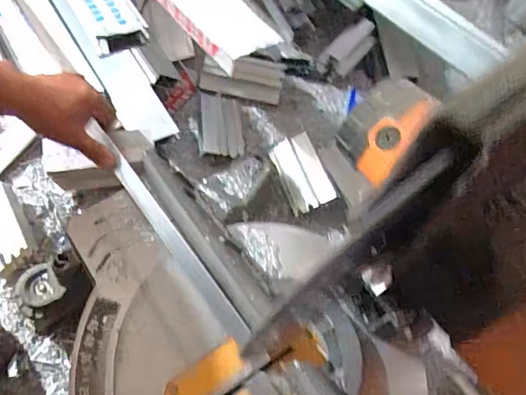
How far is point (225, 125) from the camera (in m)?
0.722
